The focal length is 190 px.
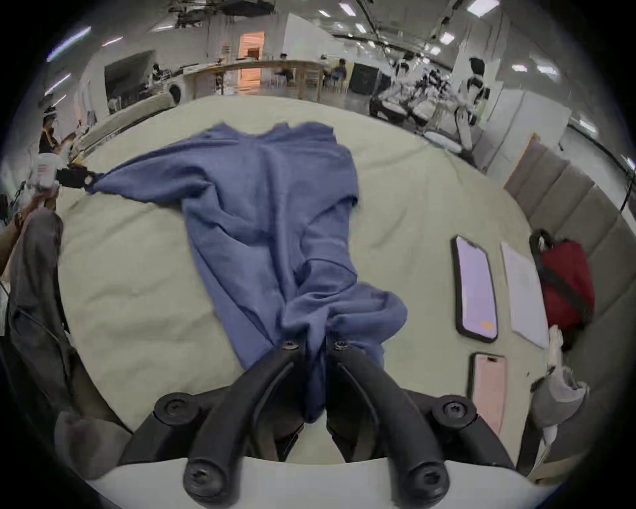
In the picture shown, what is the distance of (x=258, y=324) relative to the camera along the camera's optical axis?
0.144 meters

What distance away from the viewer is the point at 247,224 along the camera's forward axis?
193mm

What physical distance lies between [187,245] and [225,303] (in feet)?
0.282

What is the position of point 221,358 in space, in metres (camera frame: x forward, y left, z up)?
(0.127, 0.080, -0.086)

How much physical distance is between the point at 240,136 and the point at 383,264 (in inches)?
14.86

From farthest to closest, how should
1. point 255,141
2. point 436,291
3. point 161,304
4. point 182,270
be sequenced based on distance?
point 255,141
point 436,291
point 182,270
point 161,304

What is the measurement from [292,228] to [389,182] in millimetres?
220

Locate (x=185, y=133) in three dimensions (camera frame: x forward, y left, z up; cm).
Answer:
(37.9, 38.7, 35.2)

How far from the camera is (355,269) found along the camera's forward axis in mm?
191

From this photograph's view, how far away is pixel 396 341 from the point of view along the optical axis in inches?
6.03

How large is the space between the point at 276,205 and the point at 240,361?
16.6 centimetres

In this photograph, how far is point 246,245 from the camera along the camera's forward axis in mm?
186

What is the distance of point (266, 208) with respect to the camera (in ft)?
0.698

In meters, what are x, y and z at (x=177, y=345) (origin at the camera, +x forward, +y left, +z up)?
(0.122, 0.123, -0.079)

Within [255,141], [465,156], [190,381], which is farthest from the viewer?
[465,156]

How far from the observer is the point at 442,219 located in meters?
0.275

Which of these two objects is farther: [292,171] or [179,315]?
[292,171]

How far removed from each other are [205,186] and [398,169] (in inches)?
14.62

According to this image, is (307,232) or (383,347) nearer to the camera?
(383,347)

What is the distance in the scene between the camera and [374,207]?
10.19 inches

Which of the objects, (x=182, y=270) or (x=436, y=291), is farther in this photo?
(x=436, y=291)

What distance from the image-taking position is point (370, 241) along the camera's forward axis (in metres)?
0.218

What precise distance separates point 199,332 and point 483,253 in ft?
1.320
